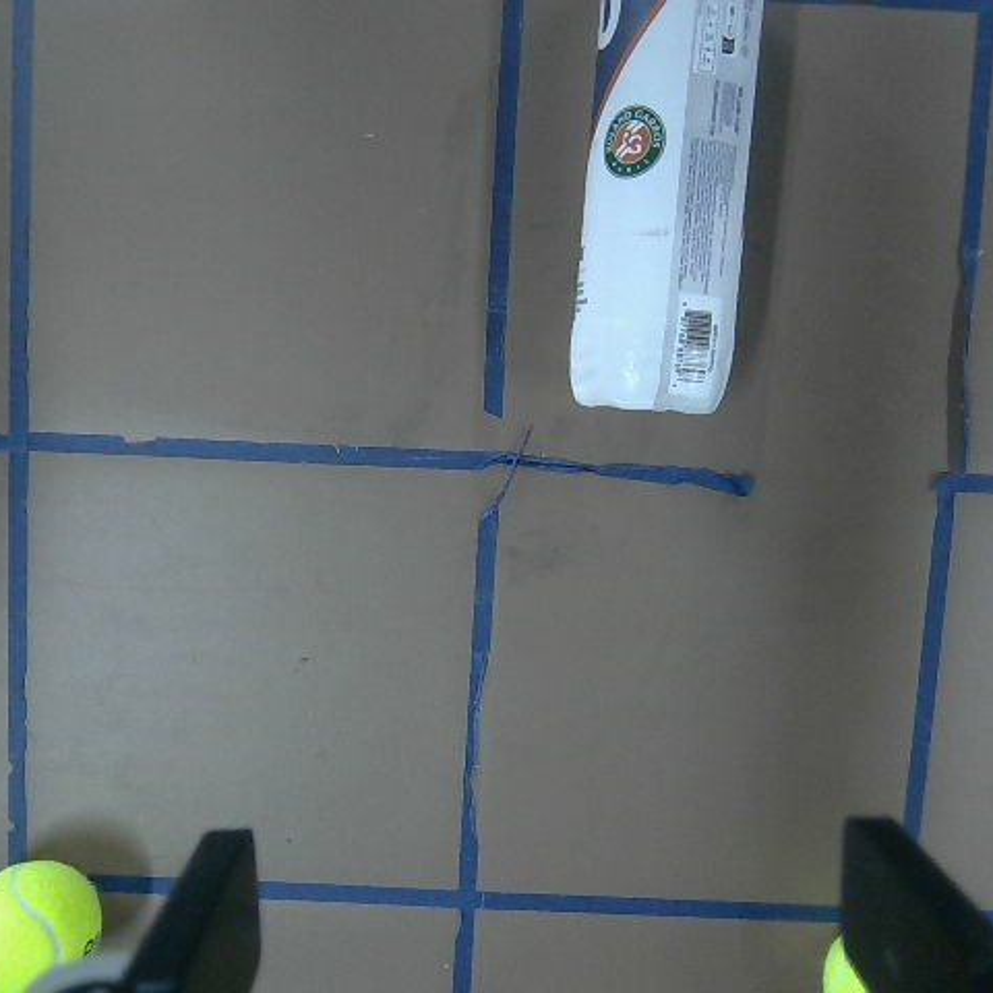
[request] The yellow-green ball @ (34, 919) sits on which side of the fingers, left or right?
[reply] left
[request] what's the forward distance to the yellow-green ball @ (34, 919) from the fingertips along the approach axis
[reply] approx. 28.6 cm
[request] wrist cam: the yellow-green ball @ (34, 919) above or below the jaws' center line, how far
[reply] down 17.7 cm
